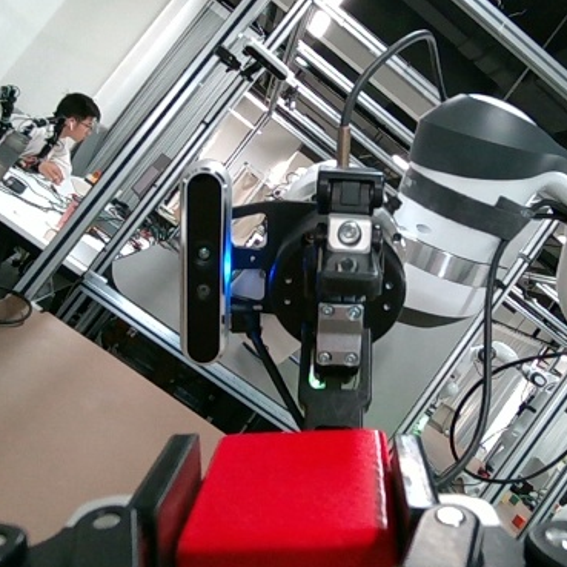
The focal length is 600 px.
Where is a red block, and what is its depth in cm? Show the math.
Position in the image: (289, 521)
Opposite edges: (189, 516), (391, 516)
Size in the image = 391 − 189 = 202 px
True size ≈ 4.6 cm
Depth = focal length × true size / size in the image = 600 × 4.6 / 202 = 13.7 cm
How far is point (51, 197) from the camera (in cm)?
231.6
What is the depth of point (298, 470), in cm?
15.2
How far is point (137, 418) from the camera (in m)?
1.12
